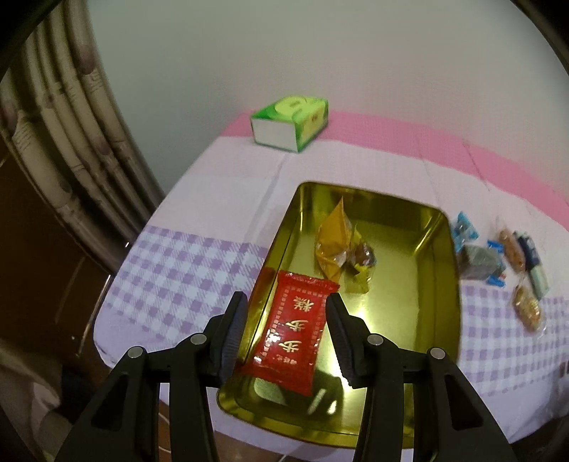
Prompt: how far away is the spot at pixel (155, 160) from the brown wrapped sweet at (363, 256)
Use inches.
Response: 34.2in

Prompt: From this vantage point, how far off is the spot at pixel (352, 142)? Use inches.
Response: 14.4in

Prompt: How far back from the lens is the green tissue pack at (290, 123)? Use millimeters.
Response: 312mm

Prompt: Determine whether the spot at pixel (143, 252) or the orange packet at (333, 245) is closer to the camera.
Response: The orange packet at (333, 245)

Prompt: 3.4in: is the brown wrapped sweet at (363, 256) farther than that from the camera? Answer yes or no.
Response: Yes

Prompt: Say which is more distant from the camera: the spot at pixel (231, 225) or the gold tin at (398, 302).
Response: The spot at pixel (231, 225)

